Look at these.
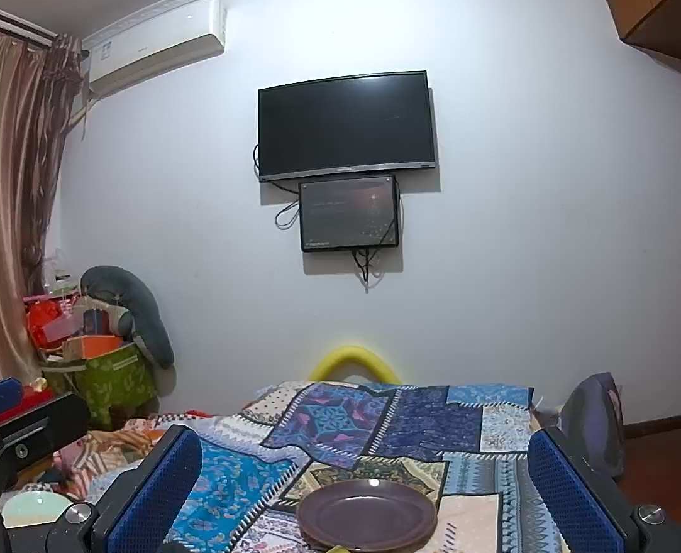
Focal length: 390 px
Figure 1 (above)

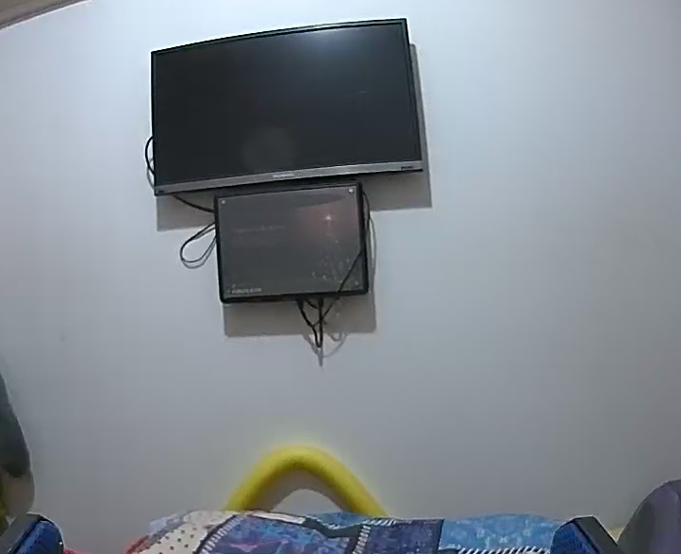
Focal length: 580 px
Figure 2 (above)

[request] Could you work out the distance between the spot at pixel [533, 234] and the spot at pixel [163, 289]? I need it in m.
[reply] 1.04 meters
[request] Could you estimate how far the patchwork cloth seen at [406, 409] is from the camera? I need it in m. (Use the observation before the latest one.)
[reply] 0.80 meters
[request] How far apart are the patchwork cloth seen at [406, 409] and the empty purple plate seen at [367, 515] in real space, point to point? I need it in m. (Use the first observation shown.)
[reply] 0.35 meters
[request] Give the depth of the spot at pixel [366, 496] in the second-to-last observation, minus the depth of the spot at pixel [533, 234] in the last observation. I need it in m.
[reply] -1.01 meters
